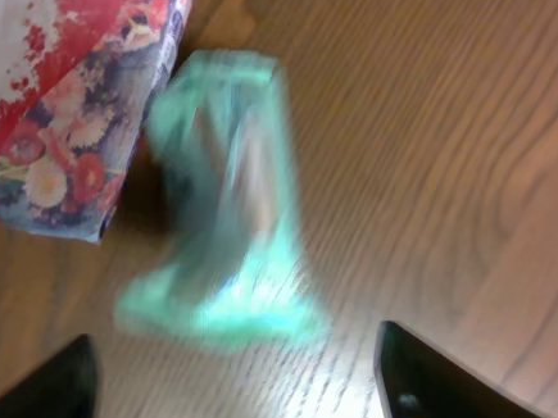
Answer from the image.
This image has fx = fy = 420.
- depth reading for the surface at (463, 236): 24.2 cm
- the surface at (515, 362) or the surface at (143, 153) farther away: the surface at (515, 362)
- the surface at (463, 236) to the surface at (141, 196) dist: 17.4 cm
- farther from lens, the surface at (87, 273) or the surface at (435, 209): the surface at (435, 209)
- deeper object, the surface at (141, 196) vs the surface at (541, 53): the surface at (541, 53)
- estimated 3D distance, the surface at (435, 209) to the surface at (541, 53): 10.8 cm
